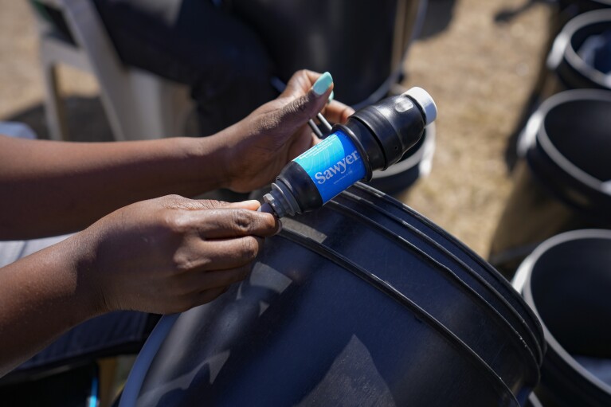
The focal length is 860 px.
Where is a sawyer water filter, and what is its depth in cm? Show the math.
Position in the image: (351, 153)
Opposite edges: (264, 209), (431, 99)
Size in pixels = sqrt((431 - 264)^2 + (209 - 99)^2) = 200 px
Real size: about 13.5 cm
Depth = focal length * real size / size in pixels = 860 * 13.5 / 200 = 58.0 cm
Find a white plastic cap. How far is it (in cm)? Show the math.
Position in the image: (424, 103)
Opposite edges: (413, 88), (434, 120)
Size in pixels = sqrt((434 - 413)^2 + (120 - 88)^2) = 38 px
Real size: about 2.7 cm
Depth = focal length * real size / size in pixels = 860 * 2.7 / 38 = 61.1 cm
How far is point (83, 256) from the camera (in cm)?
54.4
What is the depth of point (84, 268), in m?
0.543
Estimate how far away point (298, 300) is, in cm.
57.6
